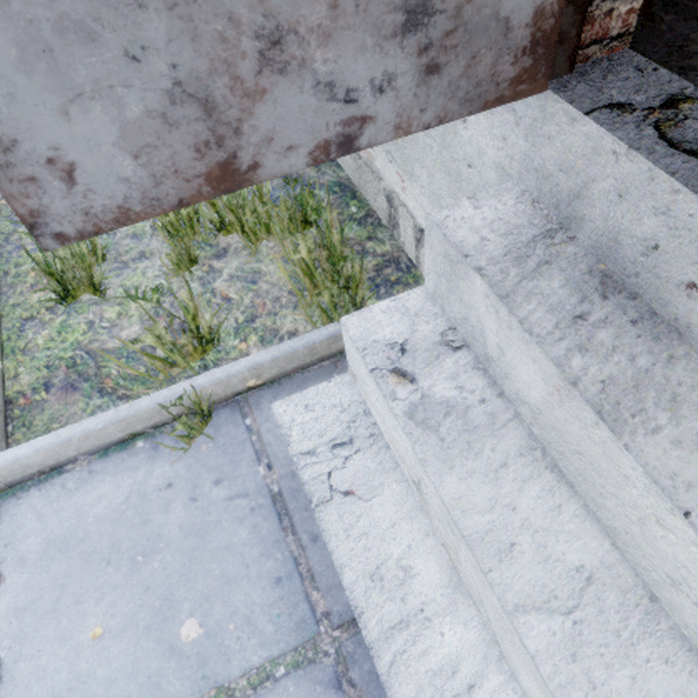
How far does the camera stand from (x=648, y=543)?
1.07m

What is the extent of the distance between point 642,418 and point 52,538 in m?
1.97

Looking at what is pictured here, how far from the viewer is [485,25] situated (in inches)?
42.1

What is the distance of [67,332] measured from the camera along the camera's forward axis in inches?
101

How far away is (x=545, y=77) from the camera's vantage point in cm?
122

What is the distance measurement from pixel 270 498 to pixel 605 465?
124 cm

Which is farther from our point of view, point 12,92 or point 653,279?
point 653,279

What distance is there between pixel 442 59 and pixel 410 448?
3.08ft

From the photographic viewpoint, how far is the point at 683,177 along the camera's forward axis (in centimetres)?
102

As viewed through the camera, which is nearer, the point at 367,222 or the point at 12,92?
the point at 12,92

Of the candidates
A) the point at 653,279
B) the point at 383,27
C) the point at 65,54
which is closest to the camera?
the point at 65,54

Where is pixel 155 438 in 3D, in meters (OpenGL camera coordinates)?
(-0.77, -0.36, -2.19)

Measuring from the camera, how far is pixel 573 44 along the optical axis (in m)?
1.23

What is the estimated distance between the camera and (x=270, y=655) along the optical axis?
169cm

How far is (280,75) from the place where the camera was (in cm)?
99

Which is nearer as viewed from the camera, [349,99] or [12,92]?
[12,92]

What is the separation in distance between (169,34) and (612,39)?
42.9 inches

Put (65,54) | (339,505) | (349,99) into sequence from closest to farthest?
(65,54) < (349,99) < (339,505)

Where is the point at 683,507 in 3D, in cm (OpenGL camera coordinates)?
(61, -29, -94)

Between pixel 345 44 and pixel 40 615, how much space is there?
6.41 feet

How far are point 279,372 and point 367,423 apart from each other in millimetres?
607

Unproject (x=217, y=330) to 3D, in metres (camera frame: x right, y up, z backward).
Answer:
(-0.57, 0.08, -2.35)

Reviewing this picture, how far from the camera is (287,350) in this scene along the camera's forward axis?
2.20 m
